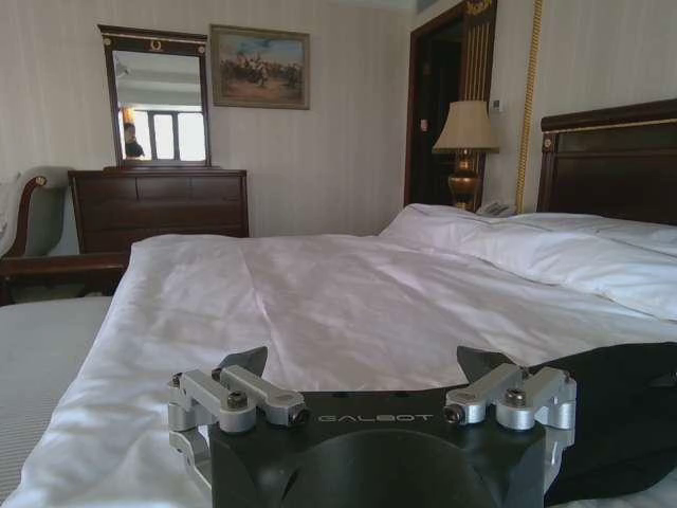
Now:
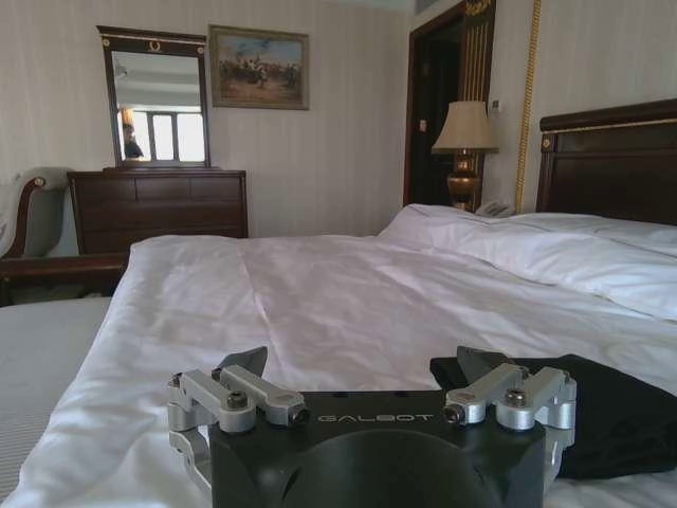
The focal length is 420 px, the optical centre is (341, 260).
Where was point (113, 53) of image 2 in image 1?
[114, 52]
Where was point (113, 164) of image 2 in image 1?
[114, 163]
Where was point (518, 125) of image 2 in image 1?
[519, 125]
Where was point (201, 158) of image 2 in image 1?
[202, 157]
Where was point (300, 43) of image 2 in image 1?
[301, 43]
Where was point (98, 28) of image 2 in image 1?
[99, 27]
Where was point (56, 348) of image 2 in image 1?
[57, 347]
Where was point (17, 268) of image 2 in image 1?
[18, 267]
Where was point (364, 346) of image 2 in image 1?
[365, 345]
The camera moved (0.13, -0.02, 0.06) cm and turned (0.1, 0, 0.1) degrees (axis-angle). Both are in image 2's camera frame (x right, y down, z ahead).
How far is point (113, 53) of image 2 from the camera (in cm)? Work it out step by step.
Match in image 1: (114, 52)
Lens distortion: small
Without the rotation = (114, 52) rotated by (-0.1, 0, -0.1) degrees = (114, 53)
Parallax in x = 114 - 113 = 1 px, too small to triangulate
Depth ≈ 300.9 cm
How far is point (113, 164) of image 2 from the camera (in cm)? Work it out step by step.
Match in image 1: (114, 163)
Lens distortion: small
Without the rotation = (114, 163) rotated by (-0.1, 0, -0.1) degrees = (114, 164)
Parallax in x = 114 - 113 = 1 px, too small to triangulate
Depth ≈ 318.8 cm
